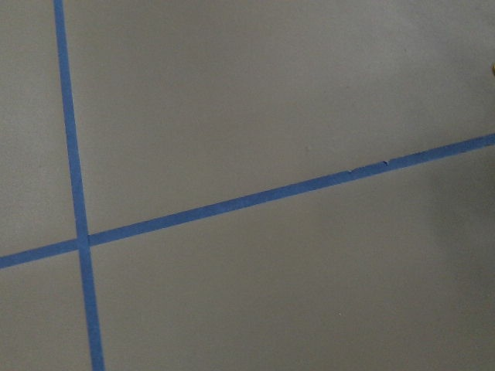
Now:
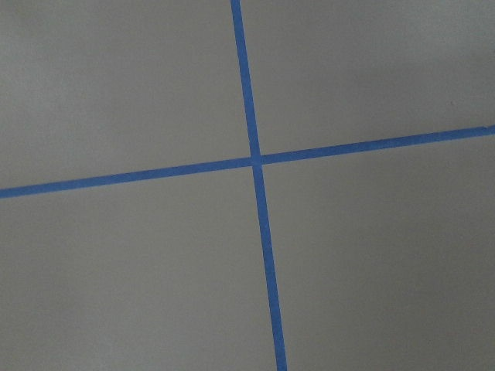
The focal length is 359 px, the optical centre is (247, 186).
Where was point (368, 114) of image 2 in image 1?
[212, 172]
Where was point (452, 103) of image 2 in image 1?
[307, 149]
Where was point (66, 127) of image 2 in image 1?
out of view
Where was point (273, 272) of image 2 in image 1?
out of view
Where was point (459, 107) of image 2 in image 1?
[316, 153]
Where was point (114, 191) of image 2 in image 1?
out of view
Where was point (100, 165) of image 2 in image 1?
out of view
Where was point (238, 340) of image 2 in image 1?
out of view
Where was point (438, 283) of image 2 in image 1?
out of view
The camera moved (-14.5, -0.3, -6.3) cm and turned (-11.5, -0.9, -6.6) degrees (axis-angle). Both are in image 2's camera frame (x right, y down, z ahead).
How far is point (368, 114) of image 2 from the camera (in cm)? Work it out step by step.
Match in image 1: (212, 172)
Lens distortion: small
Without the rotation = (212, 172) rotated by (11.5, 0.9, 6.6) degrees = (223, 95)
Shift in x = 223 - 368 = -145 px
Pixels from centre = 223 - 247 = -24 px
Depth = (focal length × move right - pixels from centre × move ahead) / shift = (359 × (-14.5) - (-24) × (-6.3)) / (-145) = (-5205.5 - 151.2) / (-145) = -5356.7 / (-145) = 36.9 cm
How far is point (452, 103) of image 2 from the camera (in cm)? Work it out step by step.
Match in image 1: (307, 149)
Lens distortion: small
Without the rotation = (307, 149) rotated by (11.5, 0.9, 6.6) degrees = (324, 82)
Shift in x = 324 - 452 = -128 px
Pixels from centre = 324 - 247 = 77 px
Depth = (focal length × move right - pixels from centre × move ahead) / shift = (359 × (-14.5) - 77 × (-6.3)) / (-128) = (-5205.5 - (-485.1)) / (-128) = -4720.4 / (-128) = 36.9 cm
